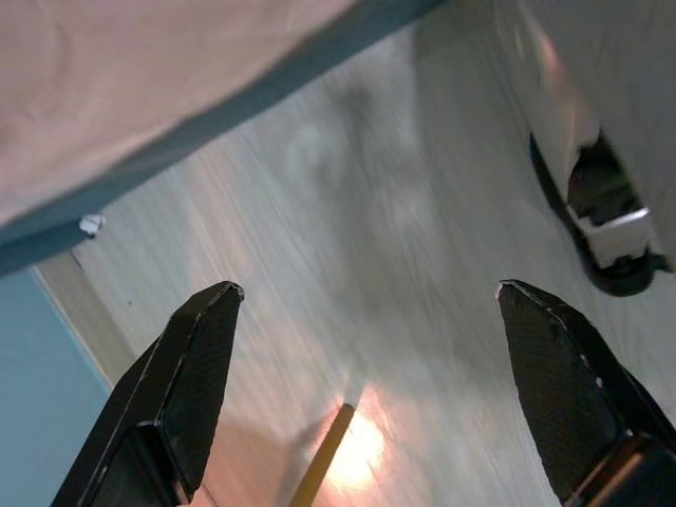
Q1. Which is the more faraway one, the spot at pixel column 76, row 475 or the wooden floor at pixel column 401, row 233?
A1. wooden floor at pixel column 401, row 233

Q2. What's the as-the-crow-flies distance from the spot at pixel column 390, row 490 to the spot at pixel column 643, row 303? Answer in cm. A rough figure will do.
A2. 46

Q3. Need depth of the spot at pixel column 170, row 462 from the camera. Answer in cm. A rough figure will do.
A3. 7

